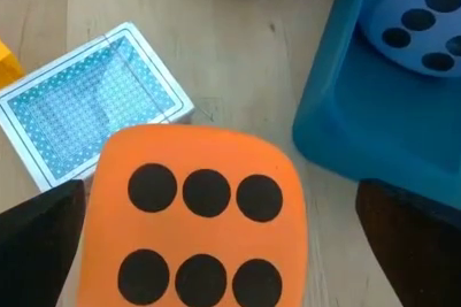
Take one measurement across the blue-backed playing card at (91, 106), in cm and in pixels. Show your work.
Physical size ≈ 8.9 cm
Edge pixels: (16, 150), (164, 65)
Apparent size = √((164 − 16)² + (150 − 65)²) = 171 px
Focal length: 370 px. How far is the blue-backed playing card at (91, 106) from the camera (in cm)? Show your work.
Depth = focal length × physical size / apparent size = 370 × 8.9 / 171 = 19.3 cm
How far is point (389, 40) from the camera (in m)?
0.23
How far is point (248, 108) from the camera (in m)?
0.23
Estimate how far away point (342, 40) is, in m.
0.18
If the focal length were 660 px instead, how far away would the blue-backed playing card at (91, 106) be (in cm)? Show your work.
Depth = focal length × physical size / apparent size = 660 × 8.9 / 171 = 34.4 cm
